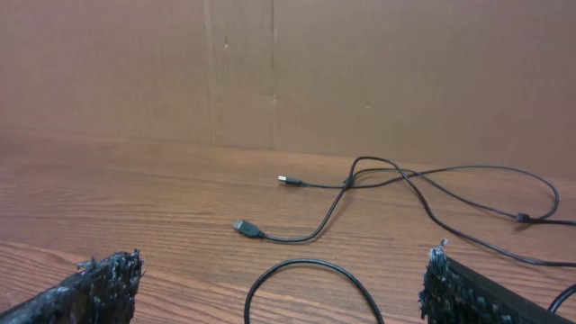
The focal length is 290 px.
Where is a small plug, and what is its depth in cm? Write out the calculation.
Pixel: (243, 226)
Edges: (235, 222), (263, 237)
Size in pixels = √((263 - 235)² + (237 - 222)²) = 32 px
True size ≈ 4.4 cm
Depth = focal length · true size / size in pixels = 290 · 4.4 / 32 = 39.9 cm
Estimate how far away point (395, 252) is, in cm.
36.3
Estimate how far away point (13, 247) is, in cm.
37.2
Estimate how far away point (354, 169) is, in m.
0.573
